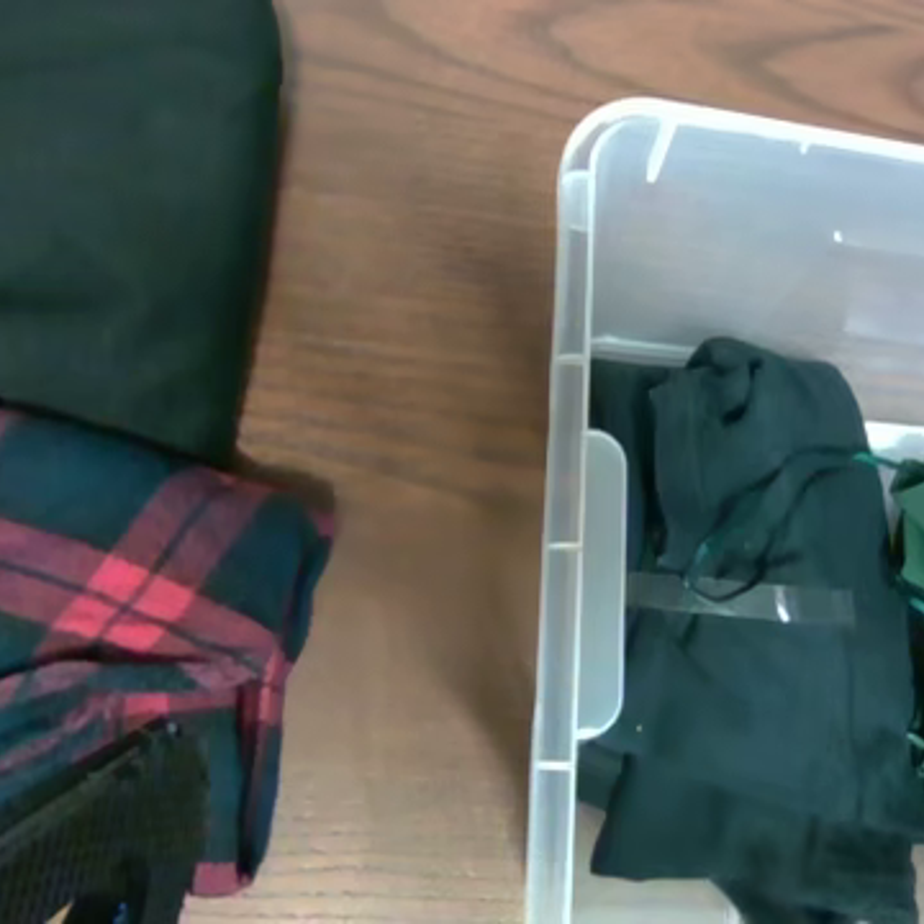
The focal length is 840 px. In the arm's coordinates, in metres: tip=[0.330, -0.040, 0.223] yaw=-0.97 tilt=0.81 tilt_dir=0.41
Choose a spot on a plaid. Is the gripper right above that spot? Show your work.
Plaid: pixel (34, 589)
Spot straight below the gripper: (459, 750)
Error right in the picture ≈ -0.136 m
Error up in the picture ≈ 0.044 m
Picture right, in the arm's axes = (cos(yaw), sin(yaw)) = (cos(-0.97), sin(-0.97)) = (0.565, -0.825)
Picture up, in the arm's axes = (-sin(yaw), cos(yaw)) = (0.825, 0.565)
Move = error right × picture right + error up × picture up = -0.136 × (0.565, -0.825) + 0.044 × (0.825, 0.565) = (-0.041, 0.137) m
Target = tip + move = (0.330, -0.040) + (-0.041, 0.137) = (0.289, 0.097) m
Distance to move = √((-0.041)² + 0.137²) = 0.143 m
Lined up (within 0.02 m)? 0.143 ≥ 0.02, so no
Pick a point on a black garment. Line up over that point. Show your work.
Black garment: pixel (19, 145)
Spot straight below the gripper: (459, 750)
Error right in the picture ≈ -0.173 m
Error up in the picture ≈ 0.204 m
Picture right, in the arm's axes = (cos(yaw), sin(yaw)) = (cos(-0.97), sin(-0.97)) = (0.565, -0.825)
Picture up, in the arm's axes = (-sin(yaw), cos(yaw)) = (0.825, 0.565)
Move = error right × picture right + error up × picture up = -0.173 × (0.565, -0.825) + 0.204 × (0.825, 0.565) = (0.071, 0.258) m
Target = tip + move = (0.330, -0.040) + (0.071, 0.258) = (0.401, 0.218) m
Distance to move = √(0.071² + 0.258²) = 0.268 m
Already lined up (within 0.02 m)? 0.268 ≥ 0.02, so no
